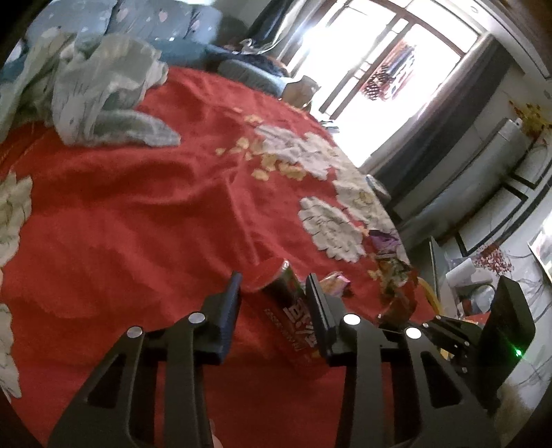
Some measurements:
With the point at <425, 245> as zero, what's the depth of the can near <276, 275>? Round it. -1.06 m.
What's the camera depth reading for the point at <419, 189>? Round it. 1.77 m.
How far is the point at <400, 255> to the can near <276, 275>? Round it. 0.34 m.
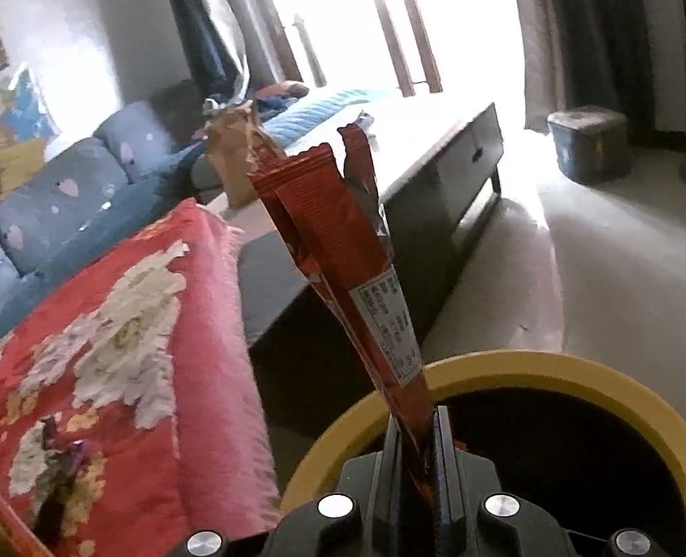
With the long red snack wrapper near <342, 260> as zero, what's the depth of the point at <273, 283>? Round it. 0.59 m.
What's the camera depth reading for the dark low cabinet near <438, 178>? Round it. 1.00 m.
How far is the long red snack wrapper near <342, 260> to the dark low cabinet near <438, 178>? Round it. 0.96 m.
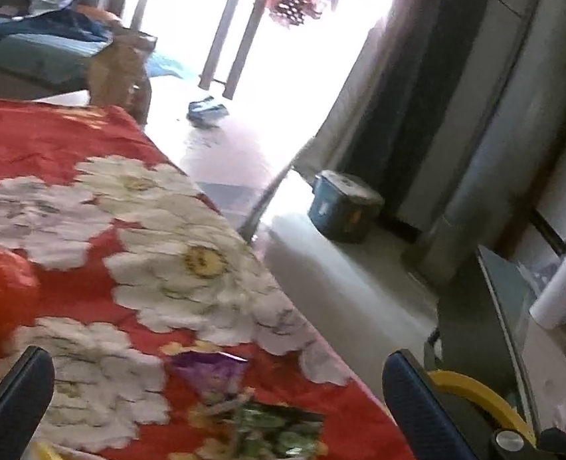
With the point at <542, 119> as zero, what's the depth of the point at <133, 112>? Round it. -0.53 m.
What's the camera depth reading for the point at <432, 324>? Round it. 1.61 m.
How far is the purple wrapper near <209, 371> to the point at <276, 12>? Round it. 2.98 m.
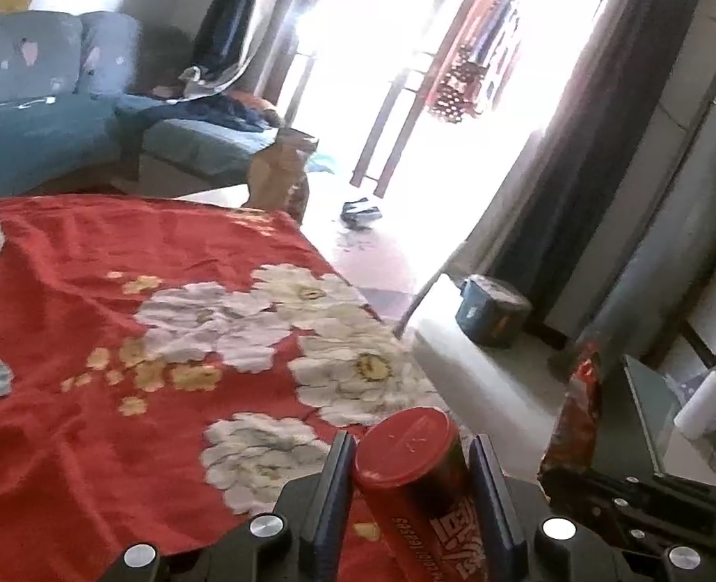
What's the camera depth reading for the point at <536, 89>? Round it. 2.40 m.
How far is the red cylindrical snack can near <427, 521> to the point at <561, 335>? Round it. 2.27 m.
